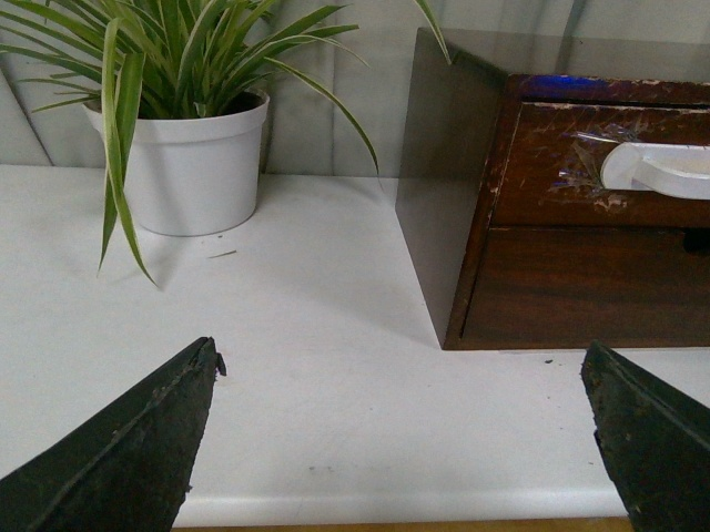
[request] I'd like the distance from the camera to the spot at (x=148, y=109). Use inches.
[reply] 16.6 inches
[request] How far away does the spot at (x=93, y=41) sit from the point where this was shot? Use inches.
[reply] 14.6 inches
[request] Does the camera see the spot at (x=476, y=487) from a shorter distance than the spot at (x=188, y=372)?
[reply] no
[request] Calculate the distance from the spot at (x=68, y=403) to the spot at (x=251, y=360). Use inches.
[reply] 4.8 inches
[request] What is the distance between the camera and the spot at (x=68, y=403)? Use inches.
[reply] 11.4 inches
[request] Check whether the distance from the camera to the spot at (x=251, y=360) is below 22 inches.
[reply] yes
